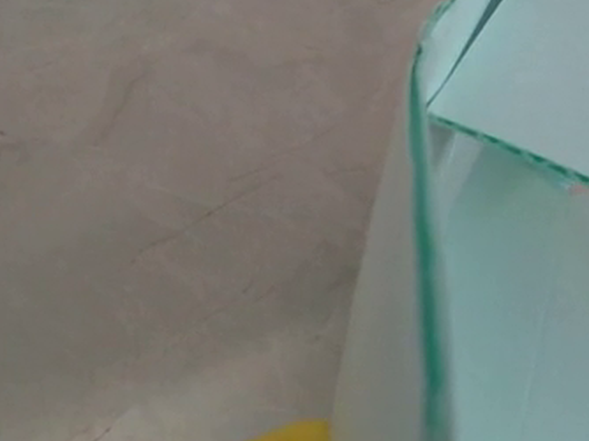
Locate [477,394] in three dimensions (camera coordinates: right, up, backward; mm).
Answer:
(69, -65, -259)

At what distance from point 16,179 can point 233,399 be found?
10.6cm

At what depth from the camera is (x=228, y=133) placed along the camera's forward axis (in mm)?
277

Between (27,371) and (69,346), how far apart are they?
14 millimetres

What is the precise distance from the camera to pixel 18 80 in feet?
0.844

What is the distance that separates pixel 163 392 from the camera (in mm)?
230

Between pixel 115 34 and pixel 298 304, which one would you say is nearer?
pixel 298 304

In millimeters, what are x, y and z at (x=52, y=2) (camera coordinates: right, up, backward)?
(-96, 86, -275)

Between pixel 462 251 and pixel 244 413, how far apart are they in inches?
4.36

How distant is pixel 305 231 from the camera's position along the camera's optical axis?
0.270 m

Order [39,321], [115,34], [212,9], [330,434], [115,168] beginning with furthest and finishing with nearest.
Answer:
[212,9], [115,34], [115,168], [39,321], [330,434]

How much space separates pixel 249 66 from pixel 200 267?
93 millimetres

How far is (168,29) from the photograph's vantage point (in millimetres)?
287

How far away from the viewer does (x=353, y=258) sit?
272 mm

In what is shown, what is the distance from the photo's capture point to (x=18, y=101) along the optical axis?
0.254 meters

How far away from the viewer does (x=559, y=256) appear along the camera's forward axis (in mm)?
299

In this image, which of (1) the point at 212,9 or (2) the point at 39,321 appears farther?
(1) the point at 212,9

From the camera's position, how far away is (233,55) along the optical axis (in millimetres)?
292

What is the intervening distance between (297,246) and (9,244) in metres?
0.100

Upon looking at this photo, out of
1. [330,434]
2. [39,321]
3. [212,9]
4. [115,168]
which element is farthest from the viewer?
[212,9]

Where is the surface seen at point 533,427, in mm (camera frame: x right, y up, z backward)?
(91, -79, -260)

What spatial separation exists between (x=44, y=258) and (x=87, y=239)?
0.050 feet

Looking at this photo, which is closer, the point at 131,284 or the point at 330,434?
the point at 330,434
